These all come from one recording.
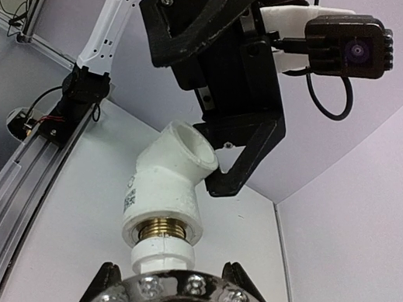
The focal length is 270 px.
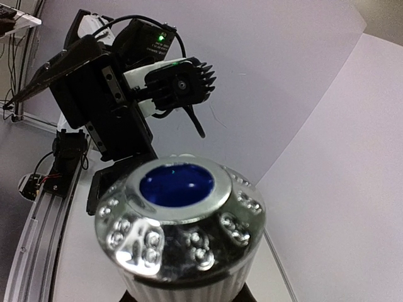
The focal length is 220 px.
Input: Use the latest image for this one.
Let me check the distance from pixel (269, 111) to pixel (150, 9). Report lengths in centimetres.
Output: 57.1
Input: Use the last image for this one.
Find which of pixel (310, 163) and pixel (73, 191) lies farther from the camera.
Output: pixel (310, 163)
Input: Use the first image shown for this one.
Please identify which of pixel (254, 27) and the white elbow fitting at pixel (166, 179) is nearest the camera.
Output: white elbow fitting at pixel (166, 179)
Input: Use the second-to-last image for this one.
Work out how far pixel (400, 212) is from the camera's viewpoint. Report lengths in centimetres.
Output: 62.1
